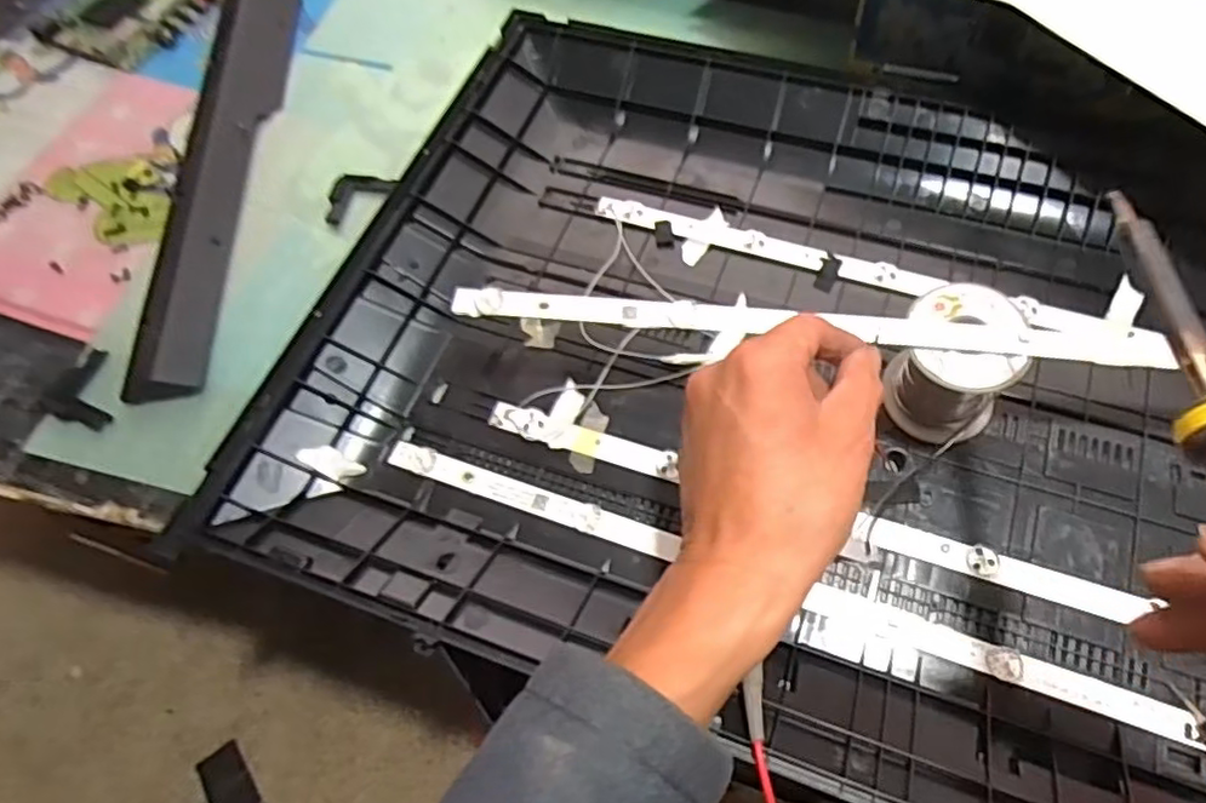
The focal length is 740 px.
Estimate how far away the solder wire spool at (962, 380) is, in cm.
39.6
